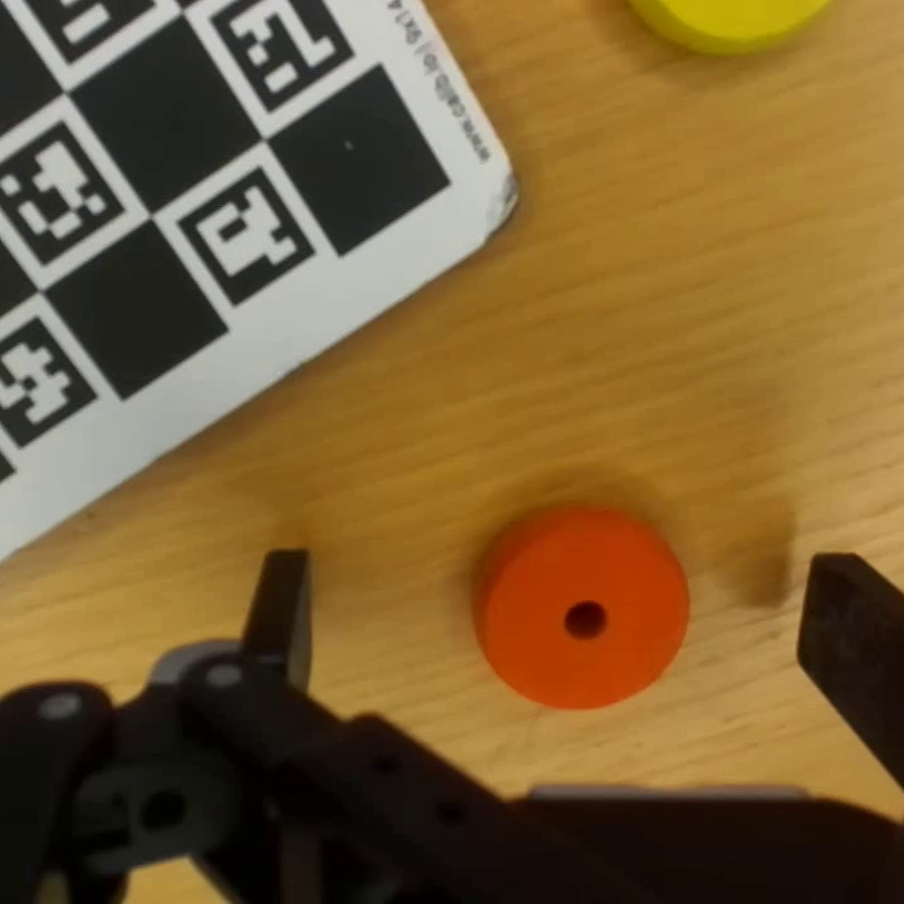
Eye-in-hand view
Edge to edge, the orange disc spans 37mm.
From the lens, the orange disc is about 156mm away.
